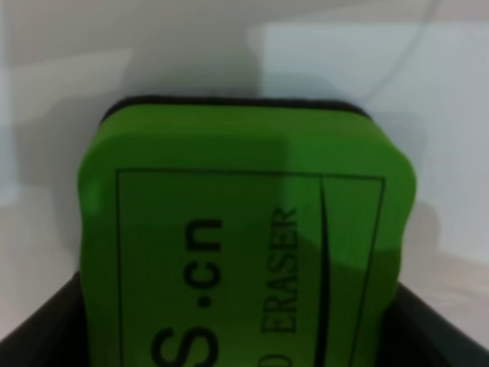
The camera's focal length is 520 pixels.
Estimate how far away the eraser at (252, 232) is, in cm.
8.6
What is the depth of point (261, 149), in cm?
8.3
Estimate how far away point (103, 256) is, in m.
0.09
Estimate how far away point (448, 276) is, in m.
0.12
